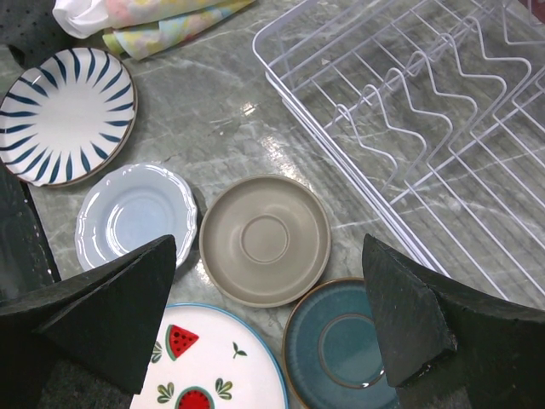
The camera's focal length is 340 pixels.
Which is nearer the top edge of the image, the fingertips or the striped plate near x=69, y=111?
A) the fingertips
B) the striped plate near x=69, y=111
B
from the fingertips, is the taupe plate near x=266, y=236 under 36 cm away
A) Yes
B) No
A
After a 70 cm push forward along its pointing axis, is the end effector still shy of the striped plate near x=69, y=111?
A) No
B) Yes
A
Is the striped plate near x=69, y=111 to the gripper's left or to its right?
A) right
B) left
B
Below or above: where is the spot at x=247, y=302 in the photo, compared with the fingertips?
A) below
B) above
A
